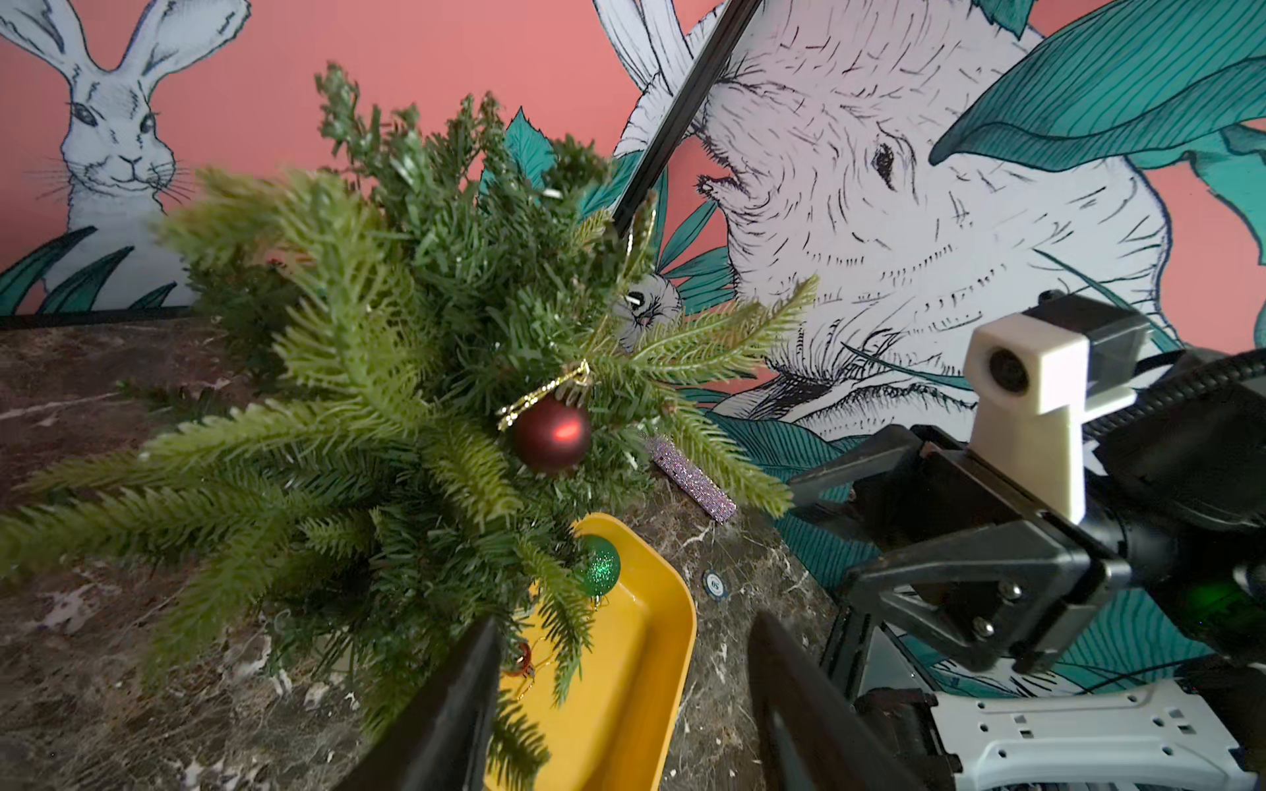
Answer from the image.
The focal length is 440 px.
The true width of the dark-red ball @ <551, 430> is 2.5 centimeters.
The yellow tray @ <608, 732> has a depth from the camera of 40.3 centimeters.
